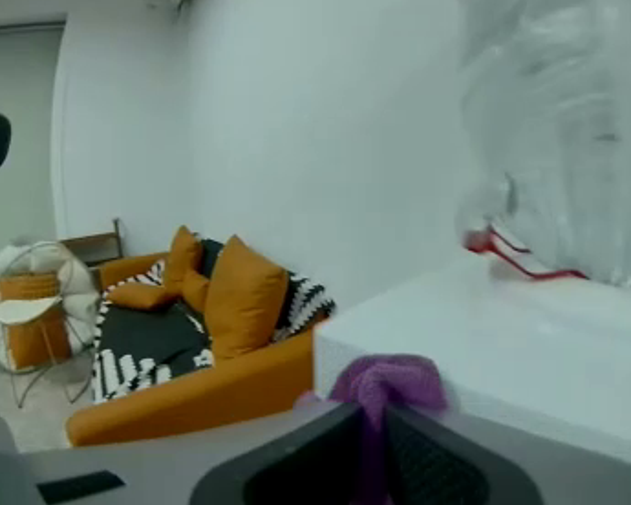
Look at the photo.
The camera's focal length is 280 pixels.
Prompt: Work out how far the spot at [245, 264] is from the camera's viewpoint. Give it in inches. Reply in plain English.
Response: The range from the camera to the spot at [245, 264] is 33.9 inches.

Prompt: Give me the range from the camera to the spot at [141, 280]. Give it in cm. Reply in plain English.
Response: The depth of the spot at [141, 280] is 179.5 centimeters.

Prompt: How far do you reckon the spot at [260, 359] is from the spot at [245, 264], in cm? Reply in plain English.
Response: The real-world distance between the spot at [260, 359] and the spot at [245, 264] is approximately 31.3 centimeters.

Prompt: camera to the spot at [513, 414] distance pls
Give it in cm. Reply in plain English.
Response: The spot at [513, 414] sits 7.5 centimeters from the camera.

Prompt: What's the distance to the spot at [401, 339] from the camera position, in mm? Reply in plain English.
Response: From the viewpoint of this photo, the spot at [401, 339] is 130 millimeters away.

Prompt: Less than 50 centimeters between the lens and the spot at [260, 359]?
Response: no

